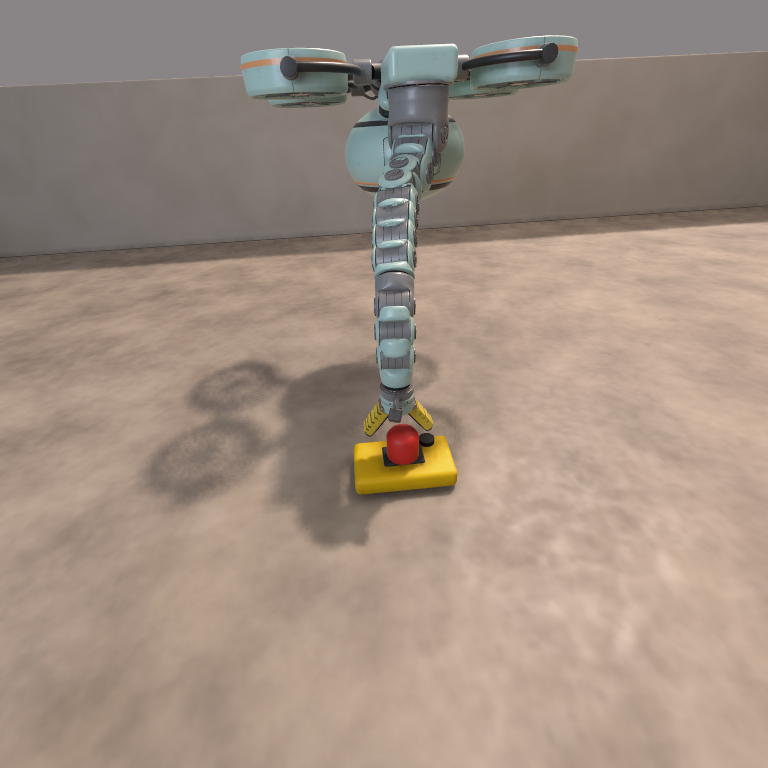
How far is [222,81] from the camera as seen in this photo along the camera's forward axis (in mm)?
2476

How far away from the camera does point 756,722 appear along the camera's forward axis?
497mm

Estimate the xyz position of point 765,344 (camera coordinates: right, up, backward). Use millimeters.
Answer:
(1273, 132, -1305)

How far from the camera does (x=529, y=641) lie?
0.587 m

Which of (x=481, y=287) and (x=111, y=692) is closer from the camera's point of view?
(x=111, y=692)

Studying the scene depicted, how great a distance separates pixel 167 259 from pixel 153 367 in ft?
5.365

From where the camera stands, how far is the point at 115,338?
1588 mm

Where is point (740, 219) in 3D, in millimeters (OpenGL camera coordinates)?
(2606, 1203, -2858)

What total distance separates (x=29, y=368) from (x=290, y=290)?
1074 mm

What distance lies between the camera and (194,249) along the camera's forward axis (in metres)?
2.854

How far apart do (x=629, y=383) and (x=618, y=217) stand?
2.631 meters

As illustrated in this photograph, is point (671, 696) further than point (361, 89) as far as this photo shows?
No

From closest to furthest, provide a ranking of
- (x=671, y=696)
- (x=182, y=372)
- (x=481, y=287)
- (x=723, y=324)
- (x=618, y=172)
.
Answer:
(x=671, y=696) → (x=182, y=372) → (x=723, y=324) → (x=481, y=287) → (x=618, y=172)

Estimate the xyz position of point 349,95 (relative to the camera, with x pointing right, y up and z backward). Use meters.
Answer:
(-0.227, 1.898, -2.572)

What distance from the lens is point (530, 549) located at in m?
0.714

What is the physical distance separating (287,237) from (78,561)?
2707mm

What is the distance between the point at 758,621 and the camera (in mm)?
596

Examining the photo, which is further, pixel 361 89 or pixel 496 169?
pixel 496 169

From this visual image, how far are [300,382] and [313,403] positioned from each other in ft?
0.433

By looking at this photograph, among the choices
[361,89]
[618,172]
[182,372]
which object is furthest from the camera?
[618,172]

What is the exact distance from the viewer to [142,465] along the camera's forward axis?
0.950 meters

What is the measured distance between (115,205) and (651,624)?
11.788 ft

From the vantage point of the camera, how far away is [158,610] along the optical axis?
0.652 meters
